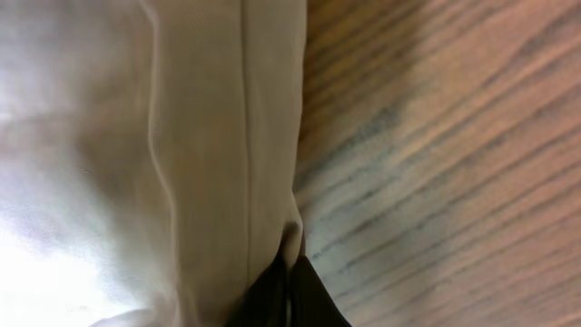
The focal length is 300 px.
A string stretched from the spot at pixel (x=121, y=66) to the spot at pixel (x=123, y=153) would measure 2.2 cm.
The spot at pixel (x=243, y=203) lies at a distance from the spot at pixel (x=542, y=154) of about 8.9 cm.
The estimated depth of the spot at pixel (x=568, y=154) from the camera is 8.7 cm.
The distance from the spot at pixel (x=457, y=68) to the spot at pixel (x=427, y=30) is 1.3 cm.
